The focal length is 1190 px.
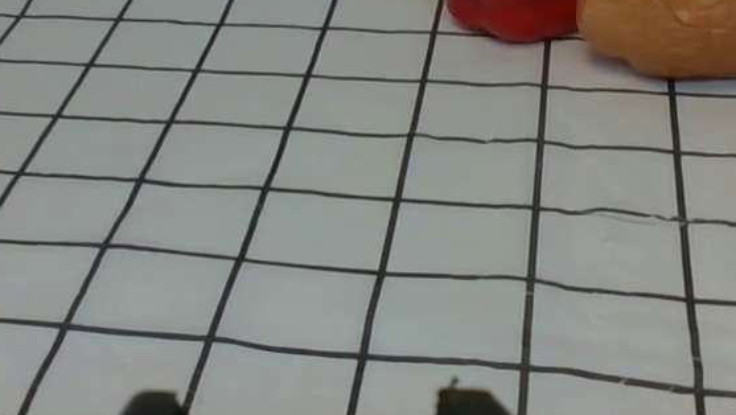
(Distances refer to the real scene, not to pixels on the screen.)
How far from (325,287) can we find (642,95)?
160 millimetres

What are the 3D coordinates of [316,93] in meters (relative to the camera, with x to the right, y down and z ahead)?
(-0.020, -0.045, 0.465)

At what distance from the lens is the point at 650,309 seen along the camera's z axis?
363mm

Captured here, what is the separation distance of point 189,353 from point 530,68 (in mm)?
200

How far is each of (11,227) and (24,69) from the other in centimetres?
10.9

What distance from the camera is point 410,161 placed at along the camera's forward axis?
427 millimetres

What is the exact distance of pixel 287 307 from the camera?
36.5 centimetres

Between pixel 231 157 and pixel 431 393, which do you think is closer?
pixel 431 393

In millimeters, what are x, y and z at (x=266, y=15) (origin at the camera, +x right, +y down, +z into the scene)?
(-44, -84, 518)

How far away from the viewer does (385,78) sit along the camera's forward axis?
47.3 centimetres

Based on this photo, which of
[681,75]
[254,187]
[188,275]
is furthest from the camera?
[681,75]

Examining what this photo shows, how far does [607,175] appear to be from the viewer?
418 millimetres

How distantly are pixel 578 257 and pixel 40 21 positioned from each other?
269 mm

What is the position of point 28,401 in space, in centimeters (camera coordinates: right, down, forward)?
(-9.6, 5.5, 33.4)

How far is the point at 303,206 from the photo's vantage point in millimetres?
407

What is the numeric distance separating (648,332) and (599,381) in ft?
0.086

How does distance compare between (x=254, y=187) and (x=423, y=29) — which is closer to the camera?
(x=254, y=187)

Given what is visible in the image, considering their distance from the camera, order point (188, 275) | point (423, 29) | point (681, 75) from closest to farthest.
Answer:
point (188, 275)
point (681, 75)
point (423, 29)

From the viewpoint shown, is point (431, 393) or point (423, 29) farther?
point (423, 29)

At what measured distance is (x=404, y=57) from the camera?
487mm

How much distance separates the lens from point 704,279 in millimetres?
374

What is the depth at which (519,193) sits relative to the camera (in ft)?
1.346

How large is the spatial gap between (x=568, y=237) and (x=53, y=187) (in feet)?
0.586
